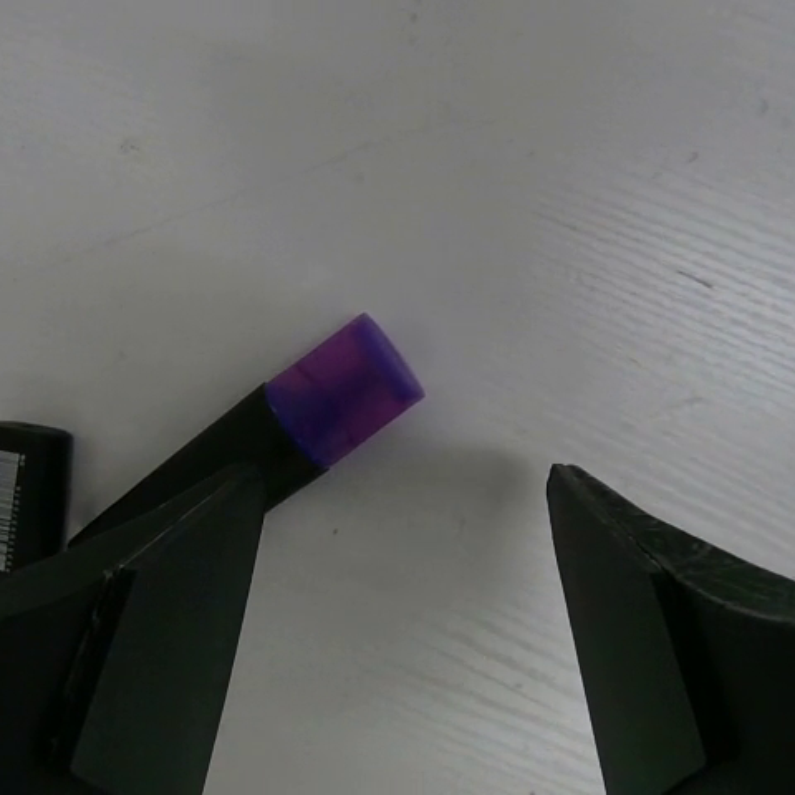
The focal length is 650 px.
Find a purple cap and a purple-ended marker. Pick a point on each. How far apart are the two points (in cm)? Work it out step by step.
Purple cap: at (351, 385), depth ≈ 15.6 cm
Purple-ended marker: at (312, 414), depth ≈ 15.7 cm
Difference across the image ≈ 1.2 cm
Depth difference = 15.7 - 15.6 = 0.1 cm
Distance = √(difference across the image² + depth difference²) = √(1.2² + 0.1²) = 1.2 cm
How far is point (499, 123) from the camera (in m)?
0.163
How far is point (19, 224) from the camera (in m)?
0.176
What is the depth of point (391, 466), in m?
0.173
